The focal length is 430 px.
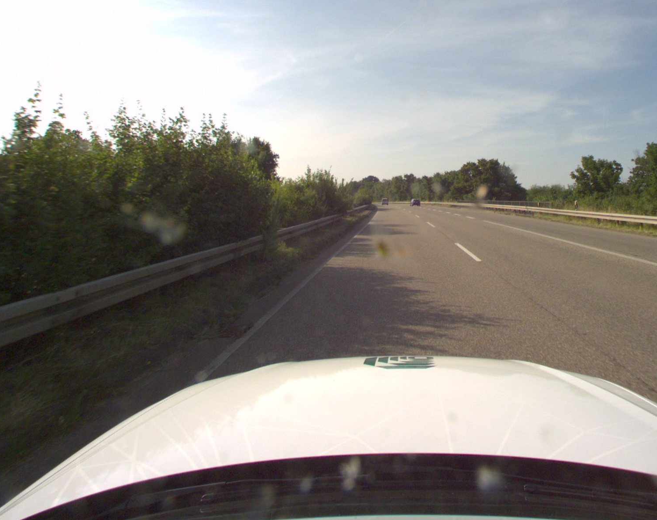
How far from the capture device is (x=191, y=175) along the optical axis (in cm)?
636

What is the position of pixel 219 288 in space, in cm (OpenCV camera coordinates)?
(-156, 38, 689)

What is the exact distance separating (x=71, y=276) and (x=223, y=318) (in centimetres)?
205

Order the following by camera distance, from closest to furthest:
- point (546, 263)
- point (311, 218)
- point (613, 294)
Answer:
point (613, 294), point (546, 263), point (311, 218)

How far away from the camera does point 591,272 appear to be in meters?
7.97

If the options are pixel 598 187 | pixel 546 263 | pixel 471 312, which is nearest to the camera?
pixel 471 312

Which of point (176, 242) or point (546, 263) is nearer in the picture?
point (176, 242)

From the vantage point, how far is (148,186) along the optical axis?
19.8 ft

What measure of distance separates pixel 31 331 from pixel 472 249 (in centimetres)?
1053

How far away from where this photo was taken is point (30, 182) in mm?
4072

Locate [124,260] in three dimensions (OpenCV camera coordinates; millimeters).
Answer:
(-2134, -39, 5029)

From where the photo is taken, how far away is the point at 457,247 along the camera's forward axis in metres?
12.6

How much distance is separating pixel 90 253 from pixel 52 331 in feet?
3.90

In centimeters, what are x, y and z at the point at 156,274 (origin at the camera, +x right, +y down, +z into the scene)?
(-203, 13, 567)

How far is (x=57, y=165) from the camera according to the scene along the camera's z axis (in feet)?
14.5

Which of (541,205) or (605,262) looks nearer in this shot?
(605,262)

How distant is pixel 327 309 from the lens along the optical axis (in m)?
6.25

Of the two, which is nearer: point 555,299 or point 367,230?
point 555,299

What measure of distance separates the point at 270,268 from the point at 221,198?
210 centimetres

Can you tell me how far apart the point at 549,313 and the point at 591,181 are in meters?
32.9

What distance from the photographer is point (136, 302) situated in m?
6.09

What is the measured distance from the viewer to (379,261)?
10.4m

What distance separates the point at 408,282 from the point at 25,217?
5631 millimetres
